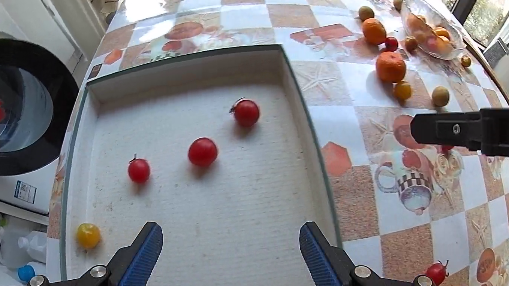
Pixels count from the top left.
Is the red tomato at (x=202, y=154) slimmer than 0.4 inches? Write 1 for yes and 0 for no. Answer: 0
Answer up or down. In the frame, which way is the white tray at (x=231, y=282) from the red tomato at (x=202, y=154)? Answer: down
